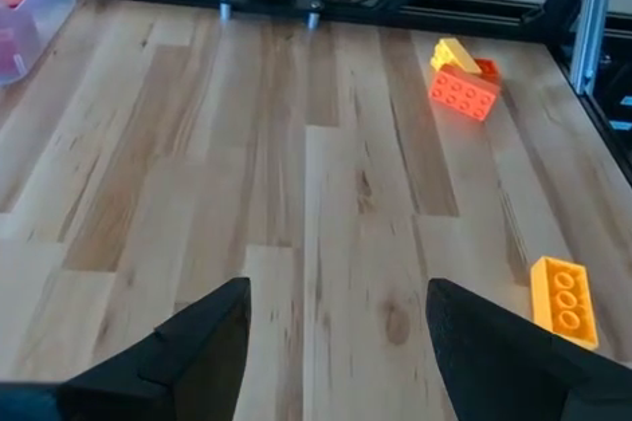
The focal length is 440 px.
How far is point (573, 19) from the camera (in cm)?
54.3
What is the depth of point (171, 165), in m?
0.373
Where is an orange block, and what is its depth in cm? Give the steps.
Position in the image: (564, 315)
Edge pixels: (533, 309), (590, 299)
Size in the image = √((590 − 533)² + (309 − 299)²) = 58 px
Actual size ≈ 3.9 cm
Depth = focal length × actual size ÷ size in the image = 440 × 3.9 ÷ 58 = 29.6 cm
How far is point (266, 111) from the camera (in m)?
0.428
